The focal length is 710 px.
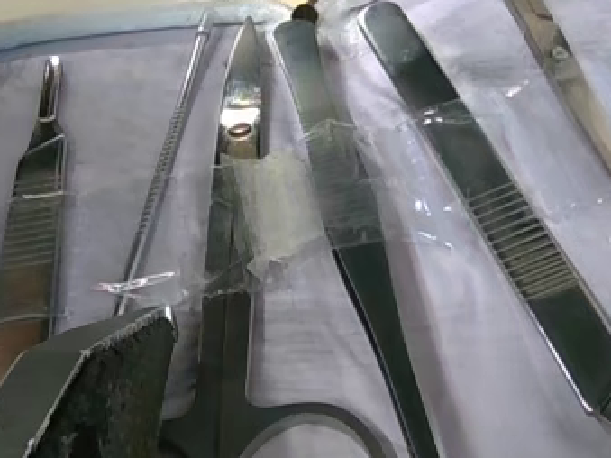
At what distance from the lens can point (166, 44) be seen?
165 millimetres

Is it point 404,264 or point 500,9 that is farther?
point 500,9

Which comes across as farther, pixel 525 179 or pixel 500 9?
pixel 500 9

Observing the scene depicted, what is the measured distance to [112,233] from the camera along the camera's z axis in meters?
0.124

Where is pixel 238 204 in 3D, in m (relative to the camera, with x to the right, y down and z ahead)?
(-0.011, -0.004, 0.124)

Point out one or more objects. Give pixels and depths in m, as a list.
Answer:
- instruments (373, 293): 0.108 m

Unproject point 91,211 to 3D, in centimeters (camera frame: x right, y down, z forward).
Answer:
(-3.8, -0.3, 12.8)

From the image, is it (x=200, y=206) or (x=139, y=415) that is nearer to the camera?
(x=139, y=415)

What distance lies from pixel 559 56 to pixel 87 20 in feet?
0.353

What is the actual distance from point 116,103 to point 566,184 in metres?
0.091

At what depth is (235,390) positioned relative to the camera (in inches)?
3.93

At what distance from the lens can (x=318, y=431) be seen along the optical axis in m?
0.096

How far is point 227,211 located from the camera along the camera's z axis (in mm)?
123

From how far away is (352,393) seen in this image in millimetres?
100

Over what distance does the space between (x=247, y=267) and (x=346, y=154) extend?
3.0cm

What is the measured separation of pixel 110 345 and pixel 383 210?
0.056m

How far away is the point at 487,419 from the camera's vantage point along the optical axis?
0.306 feet

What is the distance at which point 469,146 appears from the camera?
12.5cm
